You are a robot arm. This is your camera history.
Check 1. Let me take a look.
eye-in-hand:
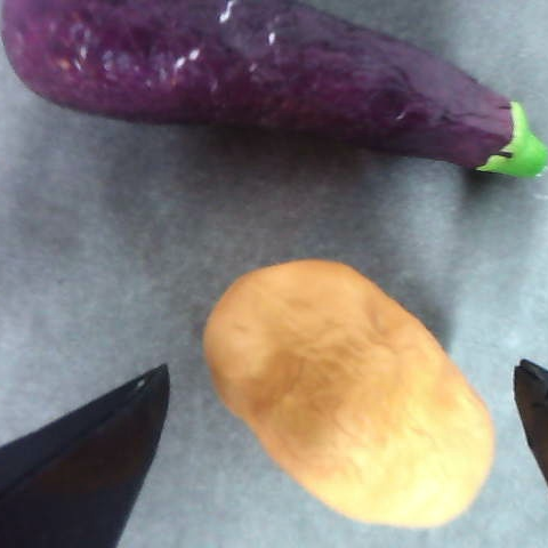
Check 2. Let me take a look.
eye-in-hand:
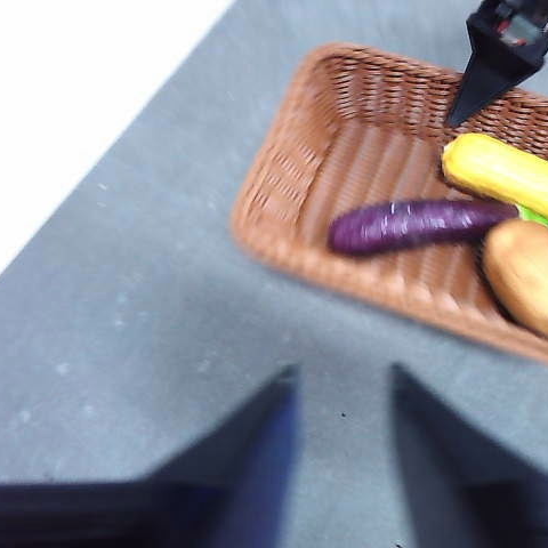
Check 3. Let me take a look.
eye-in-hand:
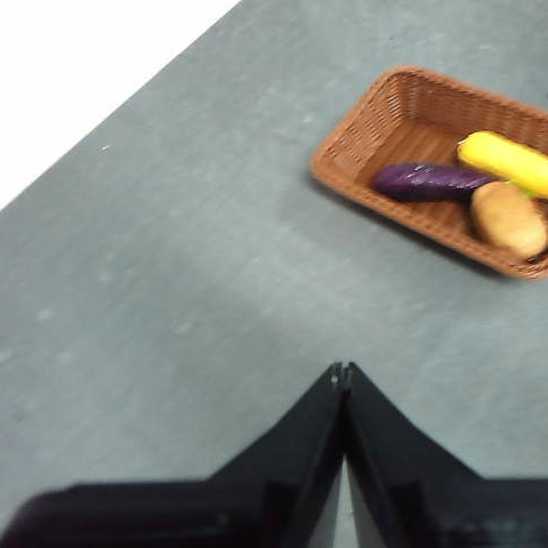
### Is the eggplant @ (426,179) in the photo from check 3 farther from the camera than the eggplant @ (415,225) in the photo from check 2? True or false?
true

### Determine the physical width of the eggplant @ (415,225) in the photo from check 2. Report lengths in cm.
approx. 4.1 centimetres

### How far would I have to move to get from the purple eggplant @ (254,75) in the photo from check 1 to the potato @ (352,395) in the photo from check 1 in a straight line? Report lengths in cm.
approx. 8.7 centimetres

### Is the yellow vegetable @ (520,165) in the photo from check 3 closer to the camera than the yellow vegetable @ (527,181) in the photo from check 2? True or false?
false

